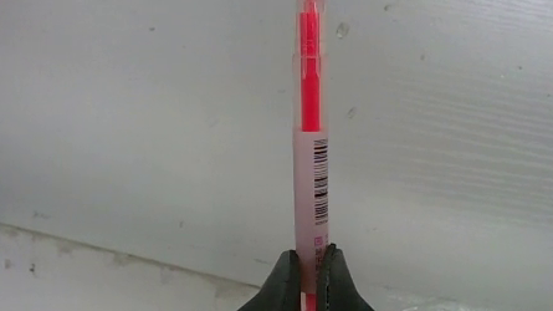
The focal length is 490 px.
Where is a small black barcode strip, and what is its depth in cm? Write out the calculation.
Pixel: (321, 144)
Edges: (320, 139), (320, 224)
Span in the image = 224 - 139 = 85 px
True span: about 2.4 cm
Distance = focal length * true span / span in the image = 490 * 2.4 / 85 = 13.8 cm
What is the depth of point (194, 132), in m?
0.300
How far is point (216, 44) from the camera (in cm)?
29.0
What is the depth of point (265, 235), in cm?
30.2
